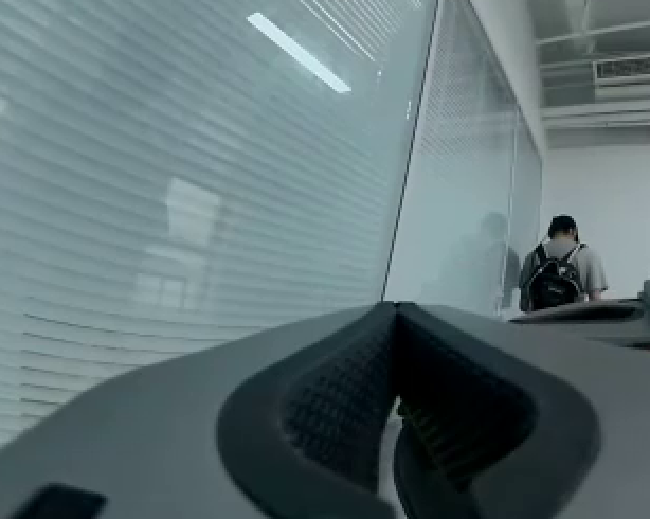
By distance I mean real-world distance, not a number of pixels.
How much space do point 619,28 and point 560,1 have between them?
541 millimetres

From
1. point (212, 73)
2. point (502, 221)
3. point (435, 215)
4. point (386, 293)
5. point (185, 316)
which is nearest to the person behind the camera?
point (212, 73)

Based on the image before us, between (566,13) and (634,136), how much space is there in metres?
1.18

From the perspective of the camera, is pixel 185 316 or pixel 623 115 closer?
pixel 185 316

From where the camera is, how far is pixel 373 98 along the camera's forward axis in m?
0.63

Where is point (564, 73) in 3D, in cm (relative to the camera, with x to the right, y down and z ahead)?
(193.7, -140.3, 181.2)

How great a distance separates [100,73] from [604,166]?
293.1cm

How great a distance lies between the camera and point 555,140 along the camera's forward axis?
210.7 cm

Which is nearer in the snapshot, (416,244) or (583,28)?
(416,244)

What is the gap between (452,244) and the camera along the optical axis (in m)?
1.00

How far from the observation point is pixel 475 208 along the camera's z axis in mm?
1104

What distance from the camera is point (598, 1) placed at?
1.16 m

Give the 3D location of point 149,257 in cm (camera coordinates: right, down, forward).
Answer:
(-22.6, 0.7, 41.3)

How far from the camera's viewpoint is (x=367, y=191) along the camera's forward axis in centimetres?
67.7

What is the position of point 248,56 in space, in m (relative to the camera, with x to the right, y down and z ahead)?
(-0.129, -0.297, 0.420)

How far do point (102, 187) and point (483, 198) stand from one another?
1.22 meters

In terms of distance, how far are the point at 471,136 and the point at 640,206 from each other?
1.92m

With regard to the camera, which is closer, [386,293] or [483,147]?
[386,293]

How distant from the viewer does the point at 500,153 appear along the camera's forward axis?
126.0cm

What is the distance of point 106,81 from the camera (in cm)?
31.2

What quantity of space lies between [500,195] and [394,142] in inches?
34.46

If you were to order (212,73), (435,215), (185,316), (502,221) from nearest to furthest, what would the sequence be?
(212,73) → (185,316) → (435,215) → (502,221)

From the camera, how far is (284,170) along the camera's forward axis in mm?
523
